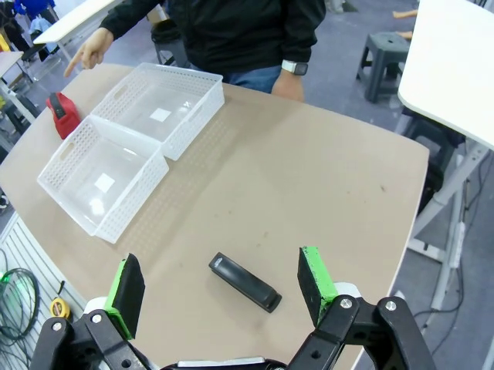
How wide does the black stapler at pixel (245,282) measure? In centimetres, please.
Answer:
approx. 3.2 centimetres
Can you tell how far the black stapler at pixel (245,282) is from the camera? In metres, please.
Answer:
approx. 0.387 metres
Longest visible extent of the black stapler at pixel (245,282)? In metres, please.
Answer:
approx. 0.121 metres
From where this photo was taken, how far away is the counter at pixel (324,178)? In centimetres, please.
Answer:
approx. 49.4 centimetres
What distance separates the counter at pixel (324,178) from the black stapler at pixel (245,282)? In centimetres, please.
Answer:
approx. 23.6 centimetres
